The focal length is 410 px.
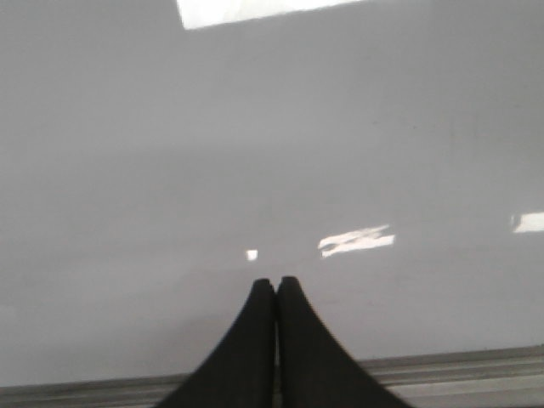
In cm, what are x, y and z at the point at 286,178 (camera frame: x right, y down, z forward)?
(0.5, -0.7, 16.4)

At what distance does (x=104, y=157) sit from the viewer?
171 mm

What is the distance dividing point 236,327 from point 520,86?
0.139 m

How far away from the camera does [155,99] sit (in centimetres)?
16.8

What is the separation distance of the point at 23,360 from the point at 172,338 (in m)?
0.066

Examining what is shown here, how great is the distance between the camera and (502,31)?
157mm

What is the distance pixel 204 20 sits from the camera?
0.165m

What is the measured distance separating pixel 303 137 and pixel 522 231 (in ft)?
0.295

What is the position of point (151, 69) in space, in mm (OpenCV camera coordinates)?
(-50, -50, 168)

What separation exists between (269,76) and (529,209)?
110mm

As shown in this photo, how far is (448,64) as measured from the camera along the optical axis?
0.158 meters

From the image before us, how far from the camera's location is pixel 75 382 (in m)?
0.177

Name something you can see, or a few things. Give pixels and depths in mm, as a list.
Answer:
- board (272,152): 165 mm

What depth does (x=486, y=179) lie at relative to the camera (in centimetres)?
15.7

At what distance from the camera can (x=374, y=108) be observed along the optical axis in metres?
0.160
